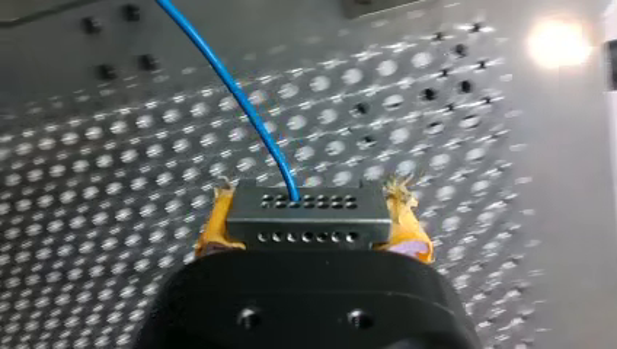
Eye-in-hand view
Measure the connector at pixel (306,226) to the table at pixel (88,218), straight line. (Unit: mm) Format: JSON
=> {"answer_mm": 266}
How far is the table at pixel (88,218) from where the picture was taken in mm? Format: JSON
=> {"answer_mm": 322}
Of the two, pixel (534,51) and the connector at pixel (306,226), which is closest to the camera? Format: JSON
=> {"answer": "connector at pixel (306,226)"}
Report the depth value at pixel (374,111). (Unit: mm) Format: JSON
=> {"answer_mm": 262}
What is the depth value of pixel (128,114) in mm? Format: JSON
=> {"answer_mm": 292}
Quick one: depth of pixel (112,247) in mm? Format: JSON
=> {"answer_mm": 325}
